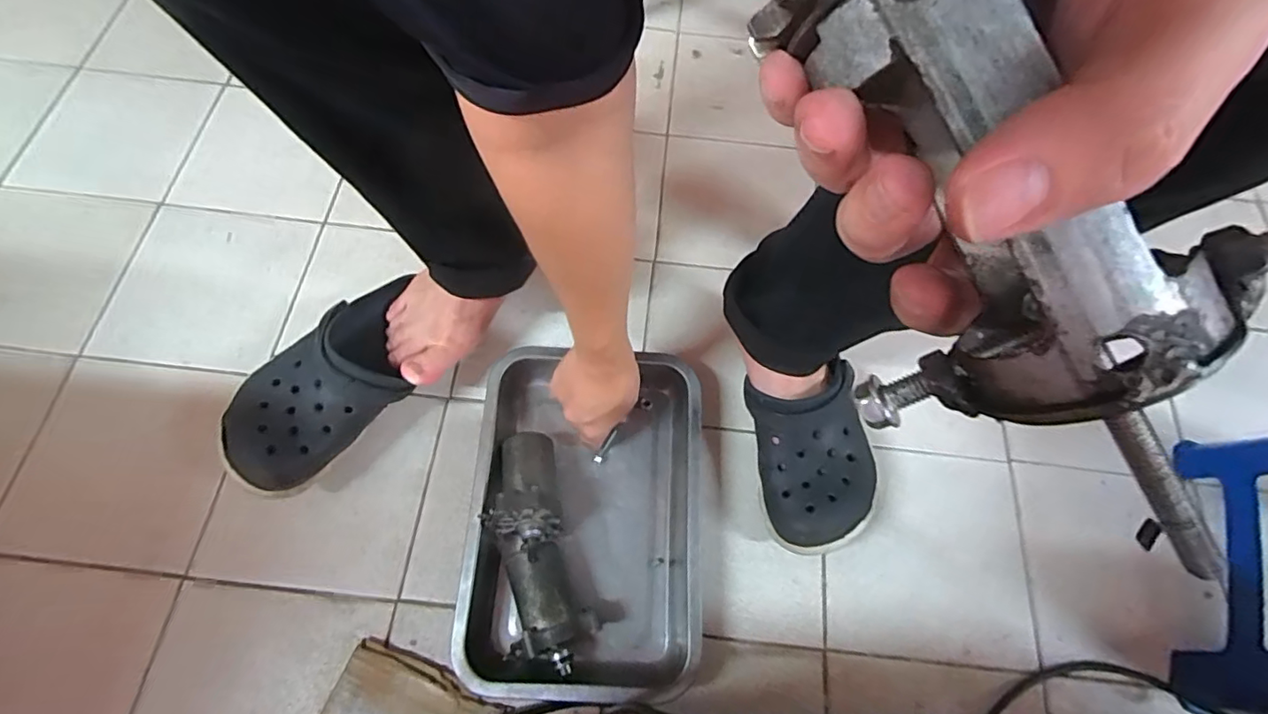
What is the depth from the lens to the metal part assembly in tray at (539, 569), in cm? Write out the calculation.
Opposite edges: (513, 434), (563, 676)
Actual size parallel to the image plane ≈ 22.2 cm
Size in the image = √((563 − 513)² + (676 − 434)²) = 247 px
Focal length ≈ 560 px
Depth = focal length × actual size ÷ size in the image = 560 × 22.2 ÷ 247 = 50.3 cm
